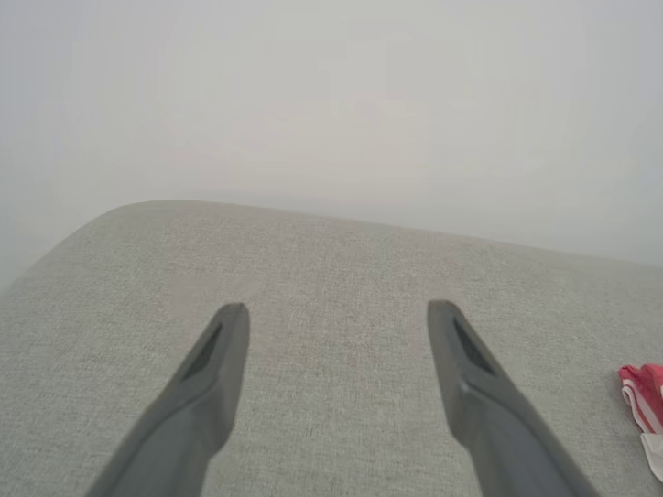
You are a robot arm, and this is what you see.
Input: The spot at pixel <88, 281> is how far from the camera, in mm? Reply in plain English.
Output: The spot at pixel <88, 281> sits 355 millimeters from the camera.
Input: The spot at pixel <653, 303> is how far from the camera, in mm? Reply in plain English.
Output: The spot at pixel <653, 303> sits 356 millimeters from the camera.
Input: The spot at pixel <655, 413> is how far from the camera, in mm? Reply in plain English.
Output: The spot at pixel <655, 413> sits 260 millimeters from the camera.
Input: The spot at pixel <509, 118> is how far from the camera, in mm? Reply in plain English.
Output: The spot at pixel <509, 118> sits 546 millimeters from the camera.
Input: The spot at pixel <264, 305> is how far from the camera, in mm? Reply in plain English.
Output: The spot at pixel <264, 305> sits 336 millimeters from the camera.
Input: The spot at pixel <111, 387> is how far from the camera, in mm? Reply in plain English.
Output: The spot at pixel <111, 387> sits 268 millimeters from the camera.
